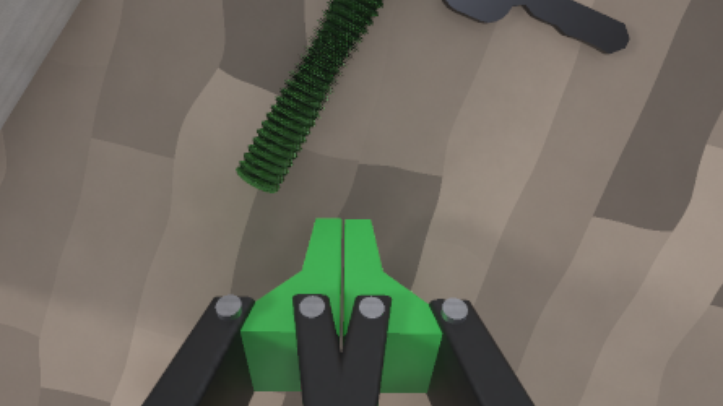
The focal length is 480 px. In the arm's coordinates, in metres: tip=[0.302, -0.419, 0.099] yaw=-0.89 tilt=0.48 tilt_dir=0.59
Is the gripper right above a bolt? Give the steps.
Bolt: at (350, 12)
Where the gripper would land: (340, 227)
Gap right in the picture ≈ 0.001 m
Gap up in the picture ≈ 0.055 m
Picture right, in the arm's axes = (cos(yaw), sin(yaw)) = (cos(-0.89), sin(-0.89)) = (0.629, -0.777)
Picture up, in the arm's axes = (-sin(yaw), cos(yaw)) = (0.777, 0.629)
Move = gap right × picture right + gap up × picture up = 0.001 × (0.629, -0.777) + 0.055 × (0.777, 0.629) = (0.043, 0.034) m
Target = tip + move = (0.302, -0.419) + (0.043, 0.034) = (0.345, -0.385) m
Length of the move = √(0.043² + 0.034²) = 0.055 m
Lined up (within 0.02 m)? 0.055 ≥ 0.02, so no
